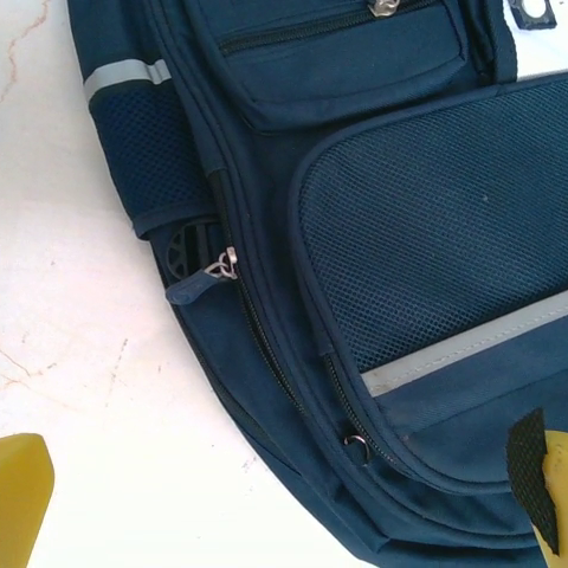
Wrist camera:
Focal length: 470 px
Please find the distance between the zipper slider at pixel (182, 292) and the gripper's fingertips.
About 12.7 centimeters.

Quick one: lateral offset from the jaws to the backpack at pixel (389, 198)?
4.5 centimeters right.

Determine the axial distance between the fingertips and the backpack.
About 12.7 centimeters.

